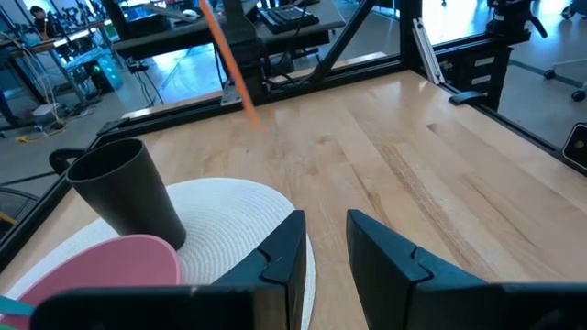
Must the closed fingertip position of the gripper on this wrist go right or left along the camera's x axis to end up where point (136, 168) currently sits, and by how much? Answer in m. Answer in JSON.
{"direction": "left", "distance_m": 0.170}

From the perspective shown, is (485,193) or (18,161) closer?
(485,193)

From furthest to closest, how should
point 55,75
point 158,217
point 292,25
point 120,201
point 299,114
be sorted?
point 55,75 > point 292,25 > point 299,114 > point 158,217 > point 120,201

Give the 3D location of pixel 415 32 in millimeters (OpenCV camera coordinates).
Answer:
(267, -303, 655)

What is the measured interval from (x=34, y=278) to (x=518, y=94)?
272.6 centimetres

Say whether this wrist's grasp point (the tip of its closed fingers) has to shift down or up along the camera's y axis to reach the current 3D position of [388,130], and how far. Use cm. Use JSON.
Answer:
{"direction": "up", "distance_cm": 8.4}

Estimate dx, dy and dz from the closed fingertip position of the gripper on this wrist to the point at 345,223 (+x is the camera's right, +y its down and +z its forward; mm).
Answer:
(49, 45, 243)

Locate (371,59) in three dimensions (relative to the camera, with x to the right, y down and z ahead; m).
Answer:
(0.198, -0.289, 0.778)

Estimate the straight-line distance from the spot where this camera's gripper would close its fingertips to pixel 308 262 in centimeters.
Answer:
22.2

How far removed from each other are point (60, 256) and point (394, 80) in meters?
0.69

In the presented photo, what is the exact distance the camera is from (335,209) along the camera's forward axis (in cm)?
37.4

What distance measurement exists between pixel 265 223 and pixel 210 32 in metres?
0.91

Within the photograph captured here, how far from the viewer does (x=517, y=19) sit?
669 mm

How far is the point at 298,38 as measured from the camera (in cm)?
102.0

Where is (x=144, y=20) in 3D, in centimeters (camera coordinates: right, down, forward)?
(-54.8, -53.8, 106.8)

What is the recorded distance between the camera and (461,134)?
450 mm

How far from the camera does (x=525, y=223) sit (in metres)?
0.31

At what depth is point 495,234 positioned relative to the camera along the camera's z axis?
1.014 ft

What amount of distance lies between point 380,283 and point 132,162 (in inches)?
11.30

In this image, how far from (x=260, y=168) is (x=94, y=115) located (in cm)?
442.9

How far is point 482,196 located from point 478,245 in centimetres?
7.1

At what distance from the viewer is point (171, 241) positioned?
35.6 centimetres

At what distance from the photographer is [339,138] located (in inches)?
20.07

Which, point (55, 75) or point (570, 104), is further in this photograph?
point (55, 75)

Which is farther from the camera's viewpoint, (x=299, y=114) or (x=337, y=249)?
(x=299, y=114)

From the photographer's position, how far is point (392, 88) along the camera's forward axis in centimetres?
63.6

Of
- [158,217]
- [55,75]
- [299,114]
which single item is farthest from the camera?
[55,75]
